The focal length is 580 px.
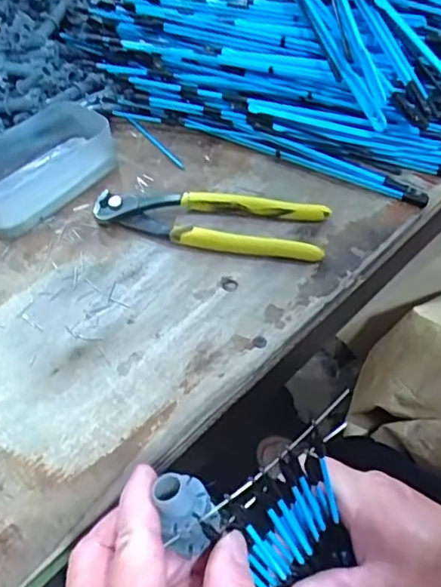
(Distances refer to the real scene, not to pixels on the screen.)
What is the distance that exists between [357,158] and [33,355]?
271 mm

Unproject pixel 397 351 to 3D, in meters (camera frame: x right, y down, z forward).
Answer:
(0.224, 0.074, 0.735)

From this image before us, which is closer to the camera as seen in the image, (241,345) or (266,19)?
(241,345)

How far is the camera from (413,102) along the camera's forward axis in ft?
1.351

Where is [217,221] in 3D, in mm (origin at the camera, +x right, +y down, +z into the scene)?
(-2, -53, 427)

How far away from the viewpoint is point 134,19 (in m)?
0.494

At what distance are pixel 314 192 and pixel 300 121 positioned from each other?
0.059 metres

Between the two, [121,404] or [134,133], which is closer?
[121,404]

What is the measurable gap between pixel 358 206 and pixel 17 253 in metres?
0.250

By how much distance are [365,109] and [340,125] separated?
0.021 metres

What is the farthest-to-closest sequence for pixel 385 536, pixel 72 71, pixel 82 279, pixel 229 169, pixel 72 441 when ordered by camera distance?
pixel 72 71
pixel 229 169
pixel 82 279
pixel 72 441
pixel 385 536

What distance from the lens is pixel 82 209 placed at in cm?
45.0

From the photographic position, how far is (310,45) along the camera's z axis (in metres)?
0.454

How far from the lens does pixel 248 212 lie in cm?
42.2

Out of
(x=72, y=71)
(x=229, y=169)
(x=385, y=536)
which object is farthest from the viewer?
(x=72, y=71)

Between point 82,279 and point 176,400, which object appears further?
point 82,279

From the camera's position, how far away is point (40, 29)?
0.555m

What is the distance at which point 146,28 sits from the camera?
0.492 m

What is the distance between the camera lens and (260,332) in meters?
0.360

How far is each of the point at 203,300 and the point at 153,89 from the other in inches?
8.27

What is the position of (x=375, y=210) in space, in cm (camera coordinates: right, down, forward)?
(11.3, -6.0, 42.3)

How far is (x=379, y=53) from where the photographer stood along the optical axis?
1.436ft

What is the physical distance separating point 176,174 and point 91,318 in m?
0.147
